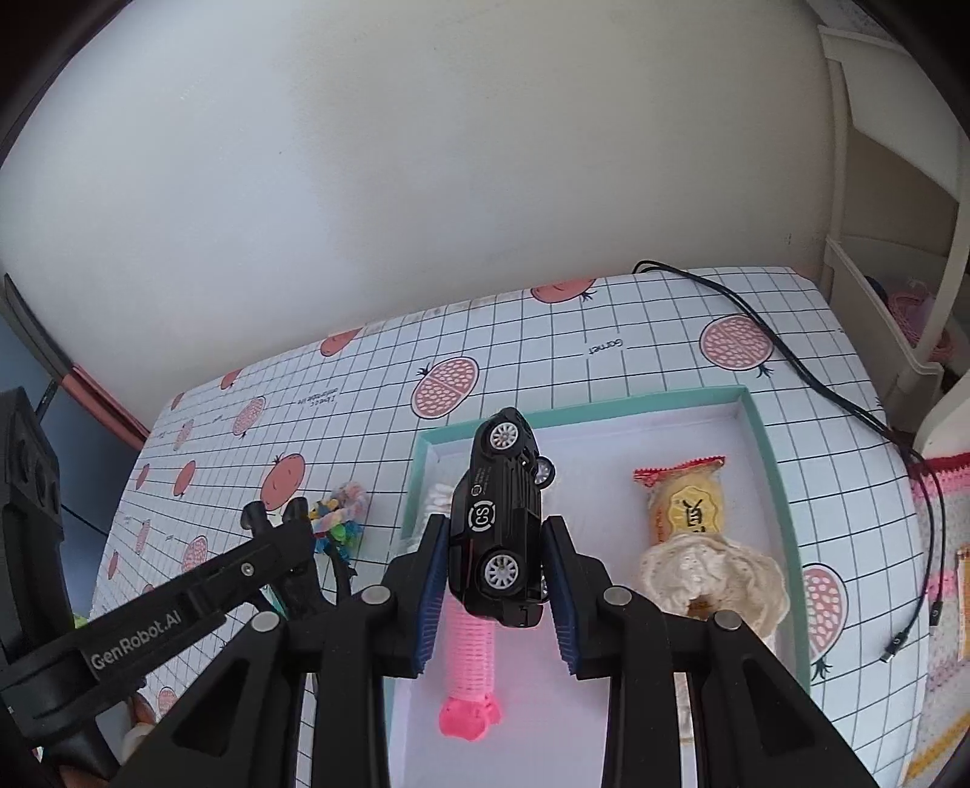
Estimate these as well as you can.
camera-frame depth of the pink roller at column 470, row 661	164 millimetres
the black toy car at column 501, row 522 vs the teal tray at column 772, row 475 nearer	the black toy car
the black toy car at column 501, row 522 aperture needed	28 millimetres
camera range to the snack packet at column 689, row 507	176 millimetres
